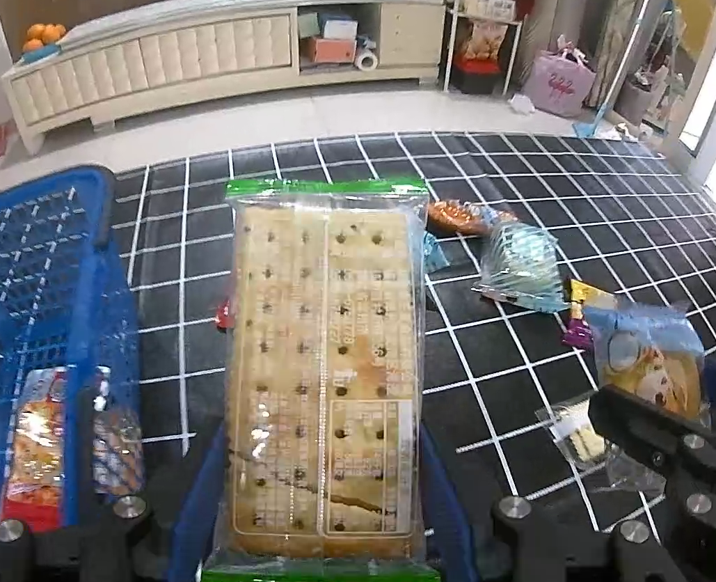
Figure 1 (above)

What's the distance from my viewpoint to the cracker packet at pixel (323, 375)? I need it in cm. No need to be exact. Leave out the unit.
11

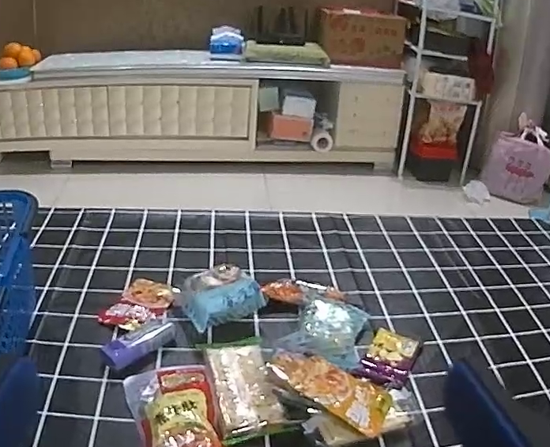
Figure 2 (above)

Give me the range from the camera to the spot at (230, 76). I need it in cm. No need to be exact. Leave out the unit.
172

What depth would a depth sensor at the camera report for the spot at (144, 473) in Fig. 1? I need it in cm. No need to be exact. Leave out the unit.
23

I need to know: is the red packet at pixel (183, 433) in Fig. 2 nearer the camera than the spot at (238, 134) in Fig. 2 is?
Yes

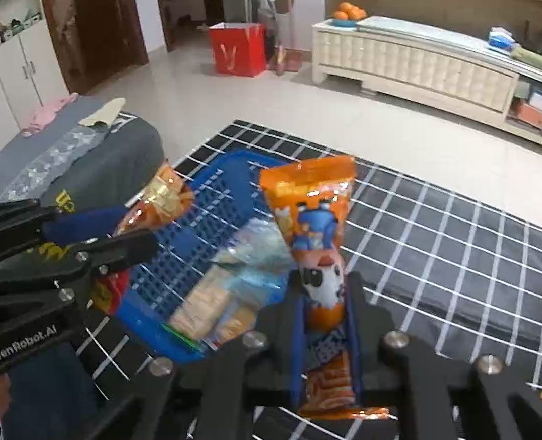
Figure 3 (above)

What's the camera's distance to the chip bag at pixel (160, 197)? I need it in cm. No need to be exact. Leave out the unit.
15

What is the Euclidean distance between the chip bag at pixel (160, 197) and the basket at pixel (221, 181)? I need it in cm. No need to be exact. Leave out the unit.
26

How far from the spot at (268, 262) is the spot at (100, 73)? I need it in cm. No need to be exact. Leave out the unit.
335

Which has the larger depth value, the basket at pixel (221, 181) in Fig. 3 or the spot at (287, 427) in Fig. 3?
basket at pixel (221, 181) in Fig. 3

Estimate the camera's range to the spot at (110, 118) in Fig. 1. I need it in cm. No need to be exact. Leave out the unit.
133

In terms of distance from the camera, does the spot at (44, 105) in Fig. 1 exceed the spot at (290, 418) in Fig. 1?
Yes

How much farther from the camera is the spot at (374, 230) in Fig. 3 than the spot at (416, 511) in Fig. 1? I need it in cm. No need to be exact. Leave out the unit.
34

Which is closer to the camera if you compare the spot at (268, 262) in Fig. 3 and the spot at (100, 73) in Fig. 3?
spot at (268, 262) in Fig. 3

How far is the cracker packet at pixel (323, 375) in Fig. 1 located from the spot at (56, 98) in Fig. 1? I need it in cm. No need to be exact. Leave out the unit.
171

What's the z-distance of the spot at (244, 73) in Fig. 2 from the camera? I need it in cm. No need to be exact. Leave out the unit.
172

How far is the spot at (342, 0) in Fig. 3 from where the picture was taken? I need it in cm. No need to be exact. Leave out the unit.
159

